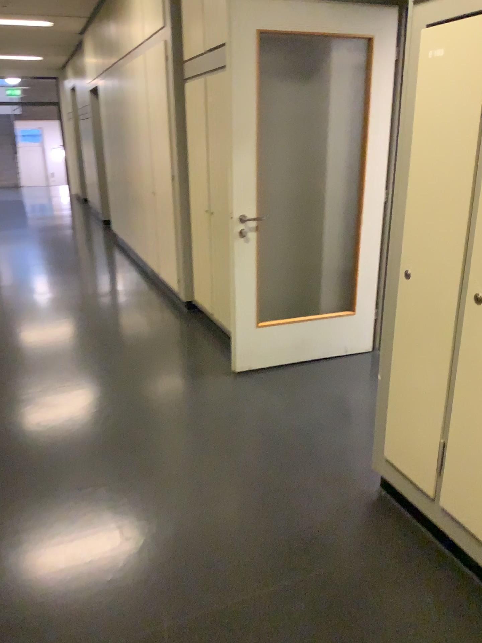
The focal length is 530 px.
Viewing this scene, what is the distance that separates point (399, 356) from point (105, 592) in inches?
52.1

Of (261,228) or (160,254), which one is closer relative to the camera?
(261,228)

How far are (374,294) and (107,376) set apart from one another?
1.83 meters

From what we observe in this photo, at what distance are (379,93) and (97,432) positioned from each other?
2511mm

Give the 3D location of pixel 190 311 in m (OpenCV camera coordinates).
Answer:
(-0.41, -0.03, 4.47)

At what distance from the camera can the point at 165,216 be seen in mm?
4570

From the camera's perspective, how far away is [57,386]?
10.8 feet

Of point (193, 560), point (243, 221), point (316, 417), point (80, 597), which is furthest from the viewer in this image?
point (243, 221)

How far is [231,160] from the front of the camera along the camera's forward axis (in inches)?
119

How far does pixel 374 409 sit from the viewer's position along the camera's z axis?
2.38 meters

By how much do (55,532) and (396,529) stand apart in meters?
1.32

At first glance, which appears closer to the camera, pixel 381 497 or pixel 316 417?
pixel 381 497

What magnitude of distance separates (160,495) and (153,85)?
3711 millimetres

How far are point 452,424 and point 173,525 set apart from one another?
1121 millimetres

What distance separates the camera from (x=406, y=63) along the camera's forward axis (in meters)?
1.78

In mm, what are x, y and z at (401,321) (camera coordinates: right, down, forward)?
(597, 26, 1964)

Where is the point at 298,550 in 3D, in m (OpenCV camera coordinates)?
(0.22, 0.87, 1.96)

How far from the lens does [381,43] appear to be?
305 cm

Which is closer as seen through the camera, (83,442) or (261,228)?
(83,442)

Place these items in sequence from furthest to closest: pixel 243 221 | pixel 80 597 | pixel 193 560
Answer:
pixel 243 221
pixel 193 560
pixel 80 597

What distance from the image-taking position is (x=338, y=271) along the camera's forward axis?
351 cm

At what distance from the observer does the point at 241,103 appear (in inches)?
114

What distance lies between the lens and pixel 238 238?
3.12 m
